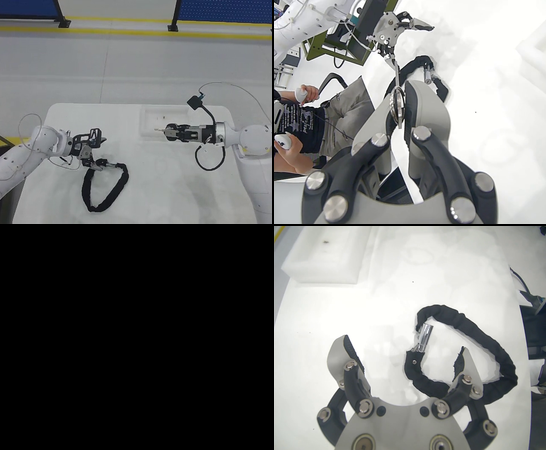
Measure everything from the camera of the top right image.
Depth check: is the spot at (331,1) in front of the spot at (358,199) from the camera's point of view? no
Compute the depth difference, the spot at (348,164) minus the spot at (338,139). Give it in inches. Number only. -31.8
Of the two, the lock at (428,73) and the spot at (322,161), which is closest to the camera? lock at (428,73)
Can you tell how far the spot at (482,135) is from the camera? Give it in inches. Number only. 13.6
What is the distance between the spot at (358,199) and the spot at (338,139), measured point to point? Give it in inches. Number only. 35.4
